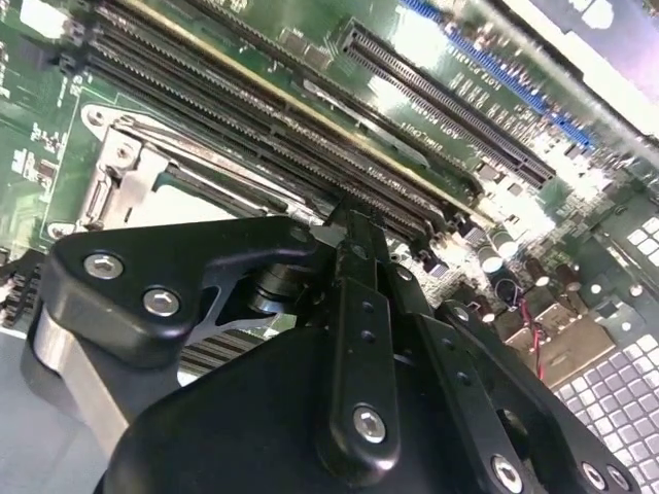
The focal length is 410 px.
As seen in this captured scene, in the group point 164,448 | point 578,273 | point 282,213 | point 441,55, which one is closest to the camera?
point 164,448

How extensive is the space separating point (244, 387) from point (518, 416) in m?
0.070

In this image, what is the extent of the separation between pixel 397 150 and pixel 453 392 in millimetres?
95

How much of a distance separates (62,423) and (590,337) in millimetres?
235

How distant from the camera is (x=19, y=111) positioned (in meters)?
0.139

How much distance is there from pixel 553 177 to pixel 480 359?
0.091m

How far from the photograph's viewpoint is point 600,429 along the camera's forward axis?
6.16 inches

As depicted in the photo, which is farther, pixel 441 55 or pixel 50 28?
pixel 441 55

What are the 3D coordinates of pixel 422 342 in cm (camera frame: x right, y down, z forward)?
(2.2, 2.3, 9.4)

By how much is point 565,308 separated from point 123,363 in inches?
7.13

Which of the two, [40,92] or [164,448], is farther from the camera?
[40,92]

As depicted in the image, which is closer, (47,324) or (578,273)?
(47,324)

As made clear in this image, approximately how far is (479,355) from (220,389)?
0.072m

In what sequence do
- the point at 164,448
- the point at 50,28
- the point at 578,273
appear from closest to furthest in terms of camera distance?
the point at 164,448, the point at 50,28, the point at 578,273

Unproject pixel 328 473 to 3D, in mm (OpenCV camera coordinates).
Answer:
(0, 34, 60)

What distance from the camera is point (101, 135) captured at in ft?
0.470

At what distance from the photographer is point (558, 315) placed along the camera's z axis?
0.602 feet

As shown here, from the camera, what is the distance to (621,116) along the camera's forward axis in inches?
2.89

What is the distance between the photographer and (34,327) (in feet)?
0.245

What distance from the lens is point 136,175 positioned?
0.483 ft

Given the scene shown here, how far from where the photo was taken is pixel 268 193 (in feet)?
0.521

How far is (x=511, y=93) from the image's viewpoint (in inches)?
5.49

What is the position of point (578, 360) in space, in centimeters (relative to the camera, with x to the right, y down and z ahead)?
(10.9, 5.1, 17.6)
